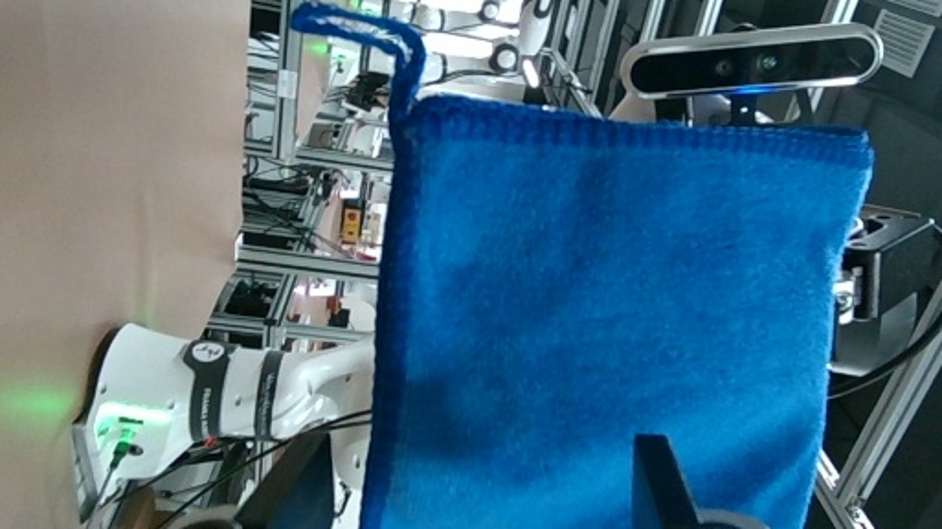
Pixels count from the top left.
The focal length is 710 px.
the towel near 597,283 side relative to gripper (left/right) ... right
